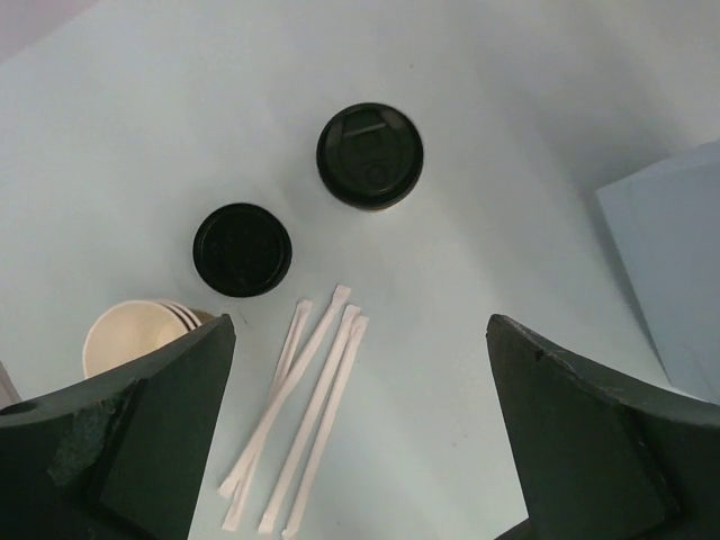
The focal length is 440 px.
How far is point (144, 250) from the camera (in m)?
0.45
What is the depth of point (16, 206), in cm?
46.3
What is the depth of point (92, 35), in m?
0.48
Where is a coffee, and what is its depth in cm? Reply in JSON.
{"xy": [369, 155], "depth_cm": 34.8}
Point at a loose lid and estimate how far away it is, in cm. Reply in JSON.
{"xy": [242, 248], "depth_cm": 42.7}
